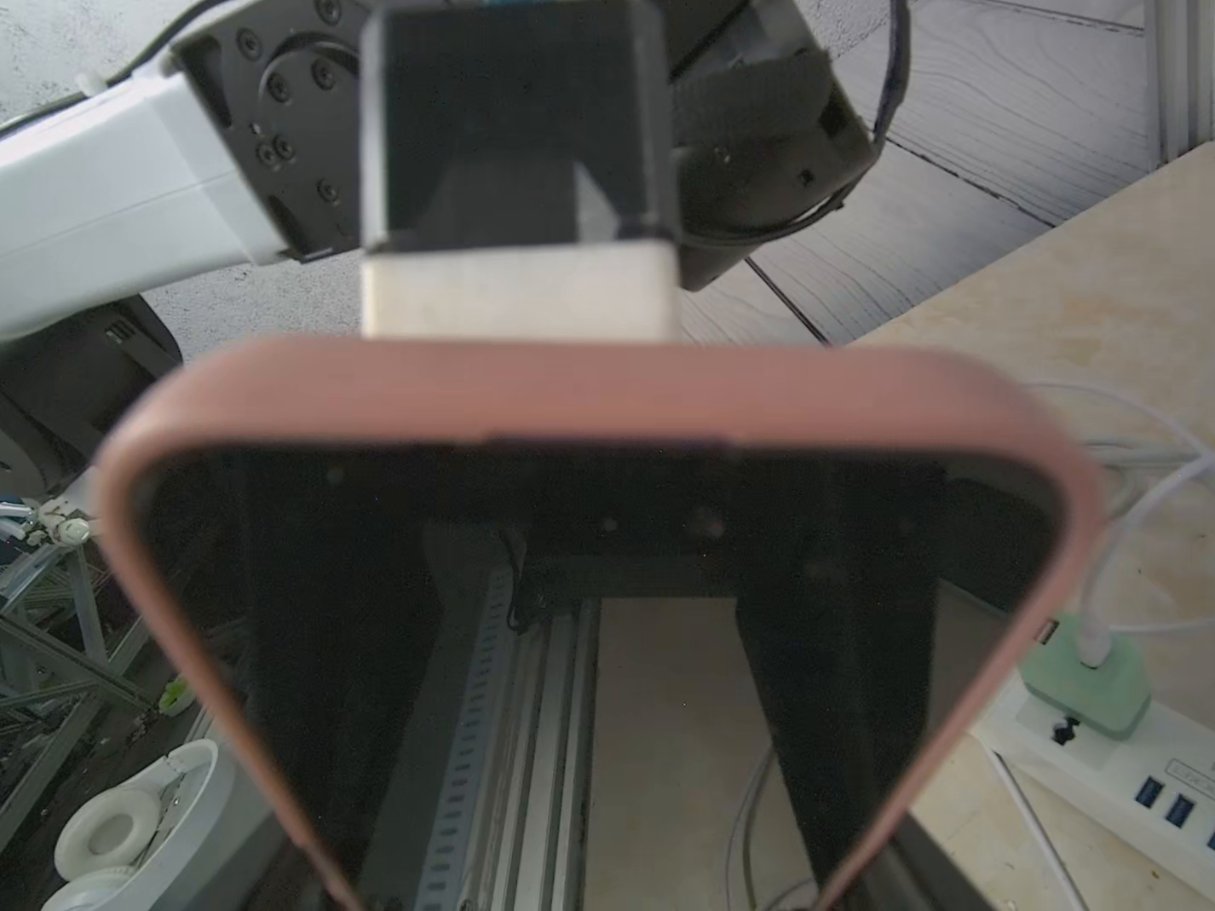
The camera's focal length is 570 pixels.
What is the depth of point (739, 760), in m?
0.060
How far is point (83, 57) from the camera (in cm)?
47.9
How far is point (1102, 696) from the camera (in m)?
0.230
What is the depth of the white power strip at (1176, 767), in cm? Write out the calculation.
True size ≈ 5.4 cm
Edges: (1128, 842), (1204, 727)
Size in the image = sqrt((1204 - 1128)^2 + (842 - 727)^2) = 138 px
Depth = focal length * true size / size in the image = 570 * 5.4 / 138 = 22.3 cm
